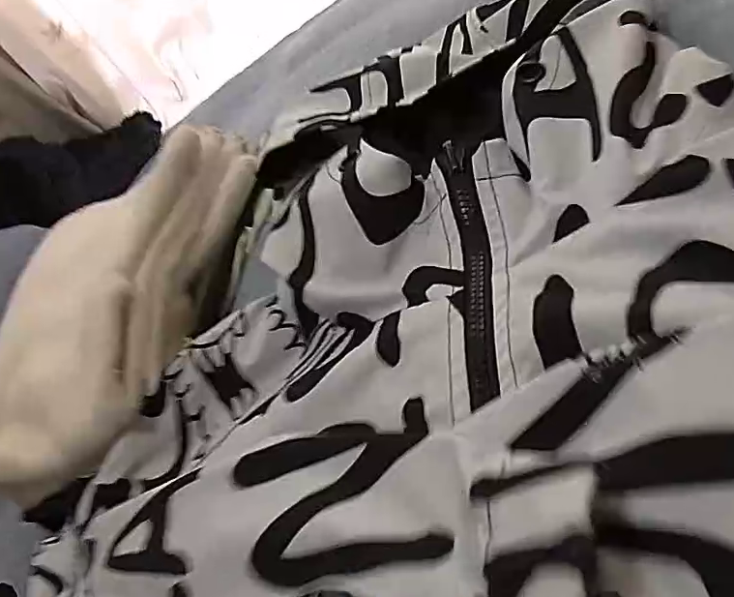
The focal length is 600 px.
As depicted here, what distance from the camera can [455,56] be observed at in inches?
13.50

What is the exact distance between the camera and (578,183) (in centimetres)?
22.6

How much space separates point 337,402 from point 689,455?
14.9cm

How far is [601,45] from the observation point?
258 mm

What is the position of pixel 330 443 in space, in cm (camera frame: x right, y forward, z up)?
(-1.4, 21.2, -5.3)

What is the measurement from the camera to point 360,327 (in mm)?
269

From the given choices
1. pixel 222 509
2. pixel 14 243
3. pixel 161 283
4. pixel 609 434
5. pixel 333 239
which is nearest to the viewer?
pixel 609 434

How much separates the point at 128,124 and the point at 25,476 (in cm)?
89.3

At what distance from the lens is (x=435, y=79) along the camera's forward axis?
1.069 feet

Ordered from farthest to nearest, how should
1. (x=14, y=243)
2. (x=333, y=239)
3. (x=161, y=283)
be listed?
1. (x=14, y=243)
2. (x=161, y=283)
3. (x=333, y=239)

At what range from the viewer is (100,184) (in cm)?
105.0

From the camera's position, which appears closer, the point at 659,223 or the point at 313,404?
the point at 659,223

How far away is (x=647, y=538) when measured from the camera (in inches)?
4.59

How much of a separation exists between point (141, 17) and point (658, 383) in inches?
51.19

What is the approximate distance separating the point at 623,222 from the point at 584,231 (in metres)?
0.02

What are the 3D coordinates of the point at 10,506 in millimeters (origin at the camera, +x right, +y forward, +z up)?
(-428, 568, -205)

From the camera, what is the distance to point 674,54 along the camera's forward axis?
0.759 feet

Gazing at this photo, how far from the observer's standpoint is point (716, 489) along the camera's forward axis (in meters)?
0.11

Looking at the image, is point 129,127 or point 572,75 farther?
point 129,127

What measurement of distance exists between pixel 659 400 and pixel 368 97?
267 millimetres

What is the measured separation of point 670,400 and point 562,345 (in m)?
0.05

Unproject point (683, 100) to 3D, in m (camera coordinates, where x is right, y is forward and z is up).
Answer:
(0.122, 0.208, 0.089)

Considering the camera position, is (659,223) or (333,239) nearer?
(659,223)
